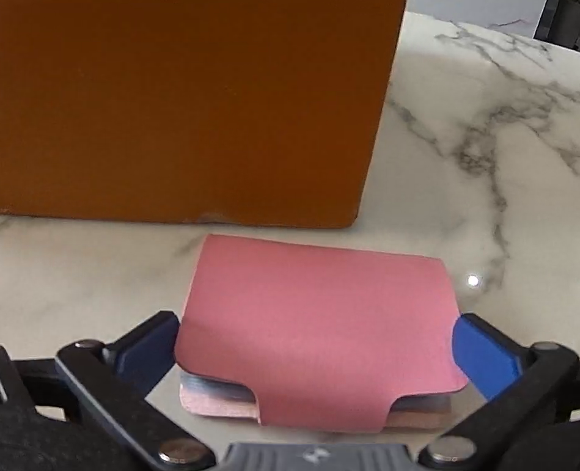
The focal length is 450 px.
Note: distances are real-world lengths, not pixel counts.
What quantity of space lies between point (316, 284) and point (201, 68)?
0.084 meters

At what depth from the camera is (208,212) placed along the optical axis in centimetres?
20.2

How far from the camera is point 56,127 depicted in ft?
0.539

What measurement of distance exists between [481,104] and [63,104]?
27.3 centimetres

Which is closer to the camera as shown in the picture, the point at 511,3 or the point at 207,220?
the point at 207,220

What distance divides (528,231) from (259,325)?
160 mm

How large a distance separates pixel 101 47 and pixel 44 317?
4.36 inches

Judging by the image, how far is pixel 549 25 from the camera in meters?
1.387

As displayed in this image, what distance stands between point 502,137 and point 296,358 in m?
0.218

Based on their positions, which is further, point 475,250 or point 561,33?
point 561,33

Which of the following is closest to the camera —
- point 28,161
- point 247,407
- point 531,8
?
point 247,407

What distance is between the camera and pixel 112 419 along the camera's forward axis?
66 millimetres

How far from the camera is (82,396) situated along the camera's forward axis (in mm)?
74

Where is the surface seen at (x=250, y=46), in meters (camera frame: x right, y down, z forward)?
(-0.014, -0.062, 0.142)

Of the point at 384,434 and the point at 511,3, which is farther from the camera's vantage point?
the point at 511,3

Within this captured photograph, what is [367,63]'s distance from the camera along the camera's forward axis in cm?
14.8

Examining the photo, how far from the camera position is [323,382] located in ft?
0.462

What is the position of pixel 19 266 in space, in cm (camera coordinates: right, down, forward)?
(-12.6, 1.6, 18.6)

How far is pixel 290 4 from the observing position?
0.431ft

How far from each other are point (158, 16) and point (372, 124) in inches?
3.44

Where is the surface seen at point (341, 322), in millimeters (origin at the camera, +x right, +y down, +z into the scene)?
(17, 29, 148)

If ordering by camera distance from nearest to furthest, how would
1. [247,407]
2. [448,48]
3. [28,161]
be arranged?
1. [247,407]
2. [28,161]
3. [448,48]

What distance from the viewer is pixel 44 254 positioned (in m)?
0.192
